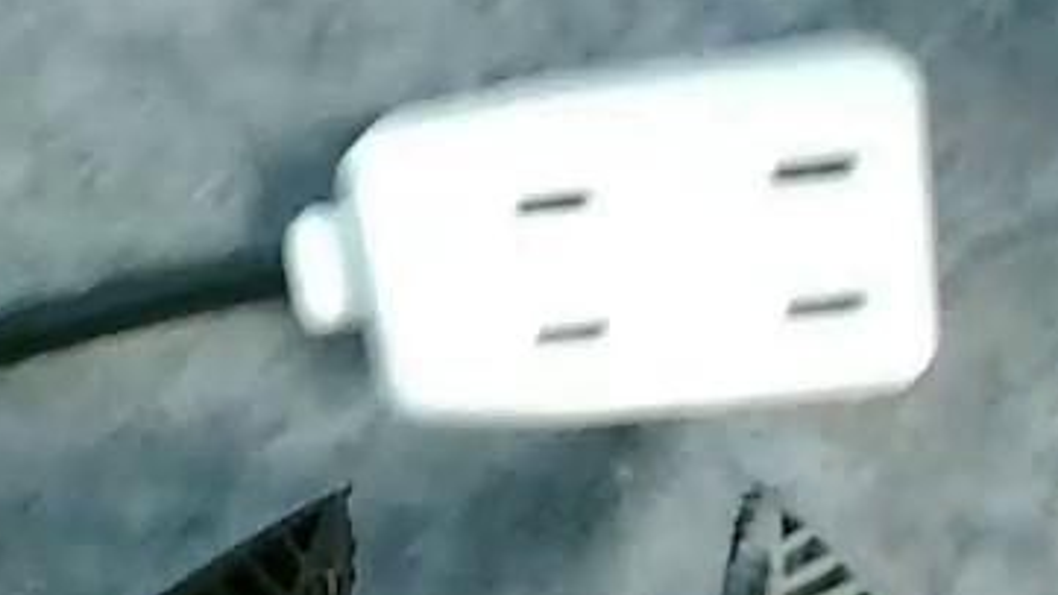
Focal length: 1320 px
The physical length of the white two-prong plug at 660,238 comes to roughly seven centimetres.
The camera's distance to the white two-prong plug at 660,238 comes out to fourteen centimetres.
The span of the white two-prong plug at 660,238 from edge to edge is four centimetres.
